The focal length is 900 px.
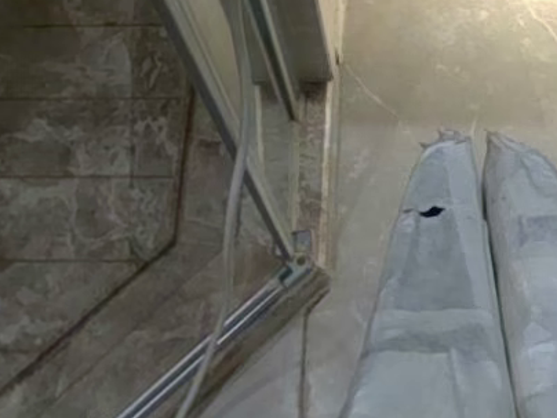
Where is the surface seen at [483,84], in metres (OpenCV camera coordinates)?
(0.173, -0.106, 0.742)

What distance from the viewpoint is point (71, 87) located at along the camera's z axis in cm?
78.0

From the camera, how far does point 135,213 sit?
0.731m

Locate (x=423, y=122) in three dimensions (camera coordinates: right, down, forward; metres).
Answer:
(0.121, -0.073, 0.738)

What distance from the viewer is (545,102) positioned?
726 millimetres

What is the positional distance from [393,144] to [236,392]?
236 mm

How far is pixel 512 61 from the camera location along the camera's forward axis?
2.443ft

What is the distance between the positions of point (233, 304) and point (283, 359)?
57mm

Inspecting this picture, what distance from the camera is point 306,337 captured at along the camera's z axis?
69.1 cm

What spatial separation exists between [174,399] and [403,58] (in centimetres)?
34.0

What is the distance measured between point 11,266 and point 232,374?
0.631ft

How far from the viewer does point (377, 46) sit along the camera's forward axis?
77.0cm

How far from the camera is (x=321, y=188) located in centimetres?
70.8

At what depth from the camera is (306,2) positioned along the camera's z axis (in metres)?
0.621

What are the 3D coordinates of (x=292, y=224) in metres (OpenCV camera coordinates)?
(0.011, 0.012, 0.695)

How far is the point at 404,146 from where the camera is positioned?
28.88 inches
